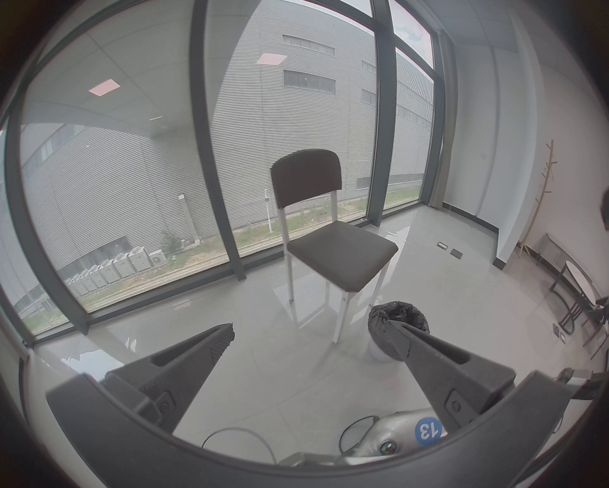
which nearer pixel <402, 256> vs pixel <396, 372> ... Pixel <396, 372>
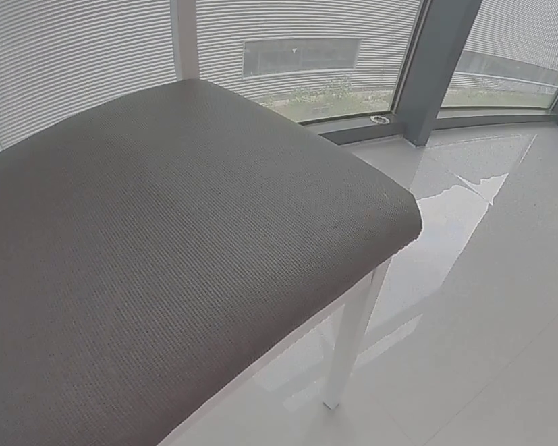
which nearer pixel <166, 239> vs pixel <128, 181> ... Pixel <166, 239>
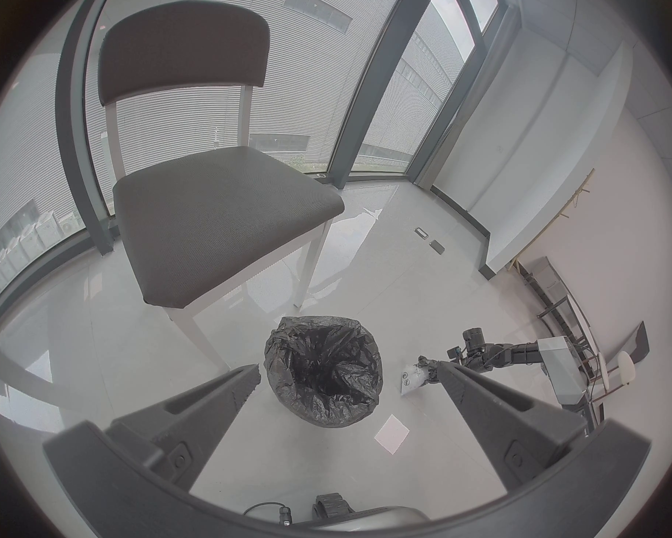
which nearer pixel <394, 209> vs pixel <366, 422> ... Pixel <366, 422>
